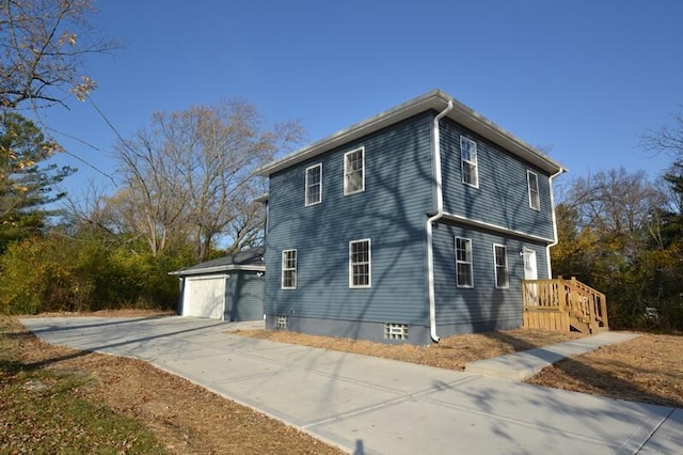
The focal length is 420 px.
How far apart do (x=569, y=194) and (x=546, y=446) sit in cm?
3048

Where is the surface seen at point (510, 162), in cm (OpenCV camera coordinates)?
(547, -209, 1353)

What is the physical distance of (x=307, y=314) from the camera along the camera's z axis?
42.6 ft

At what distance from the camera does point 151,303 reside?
25.5 metres

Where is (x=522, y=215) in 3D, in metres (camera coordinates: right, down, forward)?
(5.94, -0.40, 13.74)

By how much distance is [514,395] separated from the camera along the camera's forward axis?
19.1 feet

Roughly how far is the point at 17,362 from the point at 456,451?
857 cm

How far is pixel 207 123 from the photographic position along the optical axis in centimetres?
2997

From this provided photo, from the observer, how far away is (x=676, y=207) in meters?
27.4

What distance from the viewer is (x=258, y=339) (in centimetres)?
1230

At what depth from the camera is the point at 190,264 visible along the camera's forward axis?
27156 mm

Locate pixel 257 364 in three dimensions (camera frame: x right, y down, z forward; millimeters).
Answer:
(-1655, 2710, 8266)

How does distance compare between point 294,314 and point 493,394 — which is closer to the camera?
point 493,394

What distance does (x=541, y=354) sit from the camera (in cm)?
855

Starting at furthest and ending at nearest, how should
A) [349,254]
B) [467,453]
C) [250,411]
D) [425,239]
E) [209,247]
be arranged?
[209,247]
[349,254]
[425,239]
[250,411]
[467,453]

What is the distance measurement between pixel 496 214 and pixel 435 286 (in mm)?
3770

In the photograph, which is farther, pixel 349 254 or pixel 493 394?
pixel 349 254

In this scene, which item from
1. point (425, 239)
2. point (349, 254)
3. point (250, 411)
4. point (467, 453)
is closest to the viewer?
point (467, 453)

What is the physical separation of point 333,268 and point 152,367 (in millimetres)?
5752

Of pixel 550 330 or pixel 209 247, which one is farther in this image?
pixel 209 247

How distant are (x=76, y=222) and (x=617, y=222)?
40.9 metres

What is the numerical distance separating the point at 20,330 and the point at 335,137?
12427 mm

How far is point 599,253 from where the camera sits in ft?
53.7
